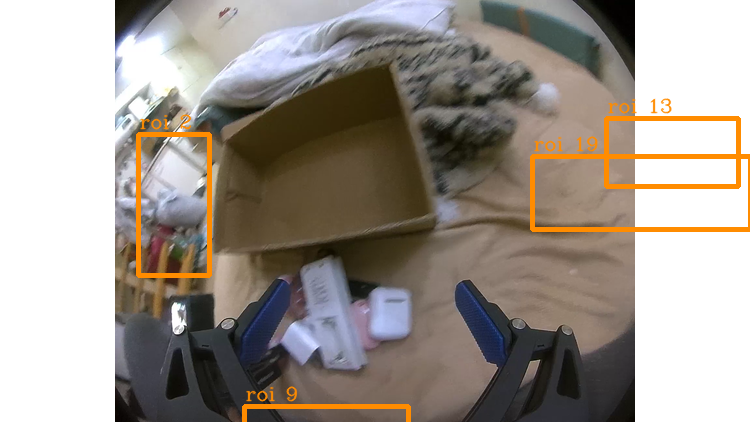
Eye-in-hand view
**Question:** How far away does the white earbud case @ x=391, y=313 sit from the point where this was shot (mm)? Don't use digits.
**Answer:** One hundred eighty-one millimetres.

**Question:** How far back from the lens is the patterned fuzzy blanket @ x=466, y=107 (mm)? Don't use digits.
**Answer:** Two hundred eleven millimetres.

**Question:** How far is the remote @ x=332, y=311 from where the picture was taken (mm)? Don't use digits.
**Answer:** One hundred eighty-two millimetres.

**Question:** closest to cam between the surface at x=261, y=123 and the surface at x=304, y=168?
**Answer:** The surface at x=261, y=123.

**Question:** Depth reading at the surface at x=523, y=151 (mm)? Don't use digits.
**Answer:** Two hundred eighteen millimetres.

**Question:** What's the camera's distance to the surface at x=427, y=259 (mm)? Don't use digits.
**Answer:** Two hundred thirteen millimetres.

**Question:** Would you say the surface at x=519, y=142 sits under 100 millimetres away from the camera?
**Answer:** No.

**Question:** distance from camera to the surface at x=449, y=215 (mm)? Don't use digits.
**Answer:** Two hundred twenty-three millimetres.

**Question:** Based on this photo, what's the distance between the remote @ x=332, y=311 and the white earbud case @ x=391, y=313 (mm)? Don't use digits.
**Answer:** Fifty-eight millimetres.

